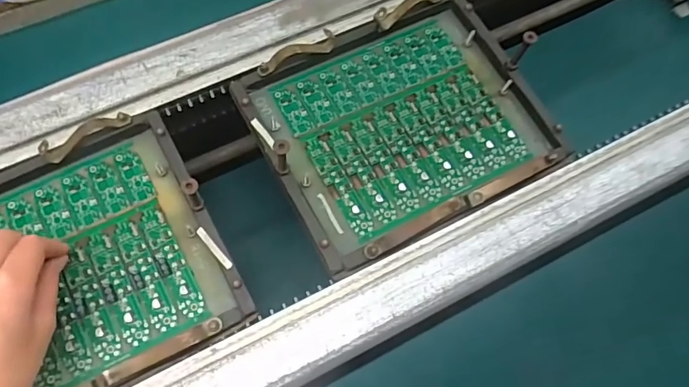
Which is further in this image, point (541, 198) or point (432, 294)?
point (541, 198)

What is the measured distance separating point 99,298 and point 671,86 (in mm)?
657

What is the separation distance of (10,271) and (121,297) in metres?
0.085

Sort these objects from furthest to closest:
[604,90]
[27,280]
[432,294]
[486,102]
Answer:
[604,90]
[486,102]
[432,294]
[27,280]

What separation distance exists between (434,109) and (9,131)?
0.328m

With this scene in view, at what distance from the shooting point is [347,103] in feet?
1.331

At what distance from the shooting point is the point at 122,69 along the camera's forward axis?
38.3cm

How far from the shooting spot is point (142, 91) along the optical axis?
37.9 centimetres

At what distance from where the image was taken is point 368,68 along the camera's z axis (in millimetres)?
420

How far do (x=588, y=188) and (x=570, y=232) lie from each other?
0.039m

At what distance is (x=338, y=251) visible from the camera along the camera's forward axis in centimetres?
34.6

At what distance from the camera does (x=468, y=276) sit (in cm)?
34.8

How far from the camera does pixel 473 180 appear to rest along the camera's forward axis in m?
0.387

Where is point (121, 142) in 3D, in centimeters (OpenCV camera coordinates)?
(-17.2, -3.9, 37.0)

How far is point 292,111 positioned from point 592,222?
24.6cm

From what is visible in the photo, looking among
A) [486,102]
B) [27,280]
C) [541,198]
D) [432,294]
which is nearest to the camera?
[27,280]

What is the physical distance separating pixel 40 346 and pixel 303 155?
218mm

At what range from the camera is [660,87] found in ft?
2.029

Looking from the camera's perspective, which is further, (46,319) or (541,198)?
(541,198)

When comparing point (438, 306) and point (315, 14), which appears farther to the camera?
point (315, 14)

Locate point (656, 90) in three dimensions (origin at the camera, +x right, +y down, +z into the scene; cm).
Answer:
(37.4, -12.3, 62.1)

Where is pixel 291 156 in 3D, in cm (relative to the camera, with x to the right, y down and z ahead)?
(-4.1, -2.8, 37.7)

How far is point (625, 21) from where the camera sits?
637 mm
